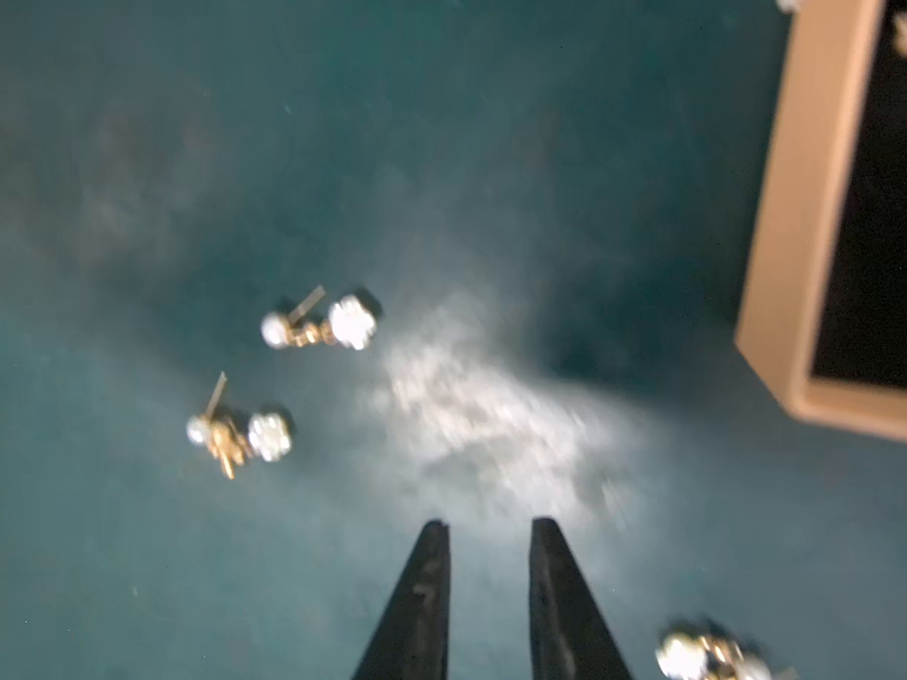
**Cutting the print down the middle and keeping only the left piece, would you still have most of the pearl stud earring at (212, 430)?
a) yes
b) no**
a

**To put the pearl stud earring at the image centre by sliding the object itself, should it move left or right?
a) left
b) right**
b

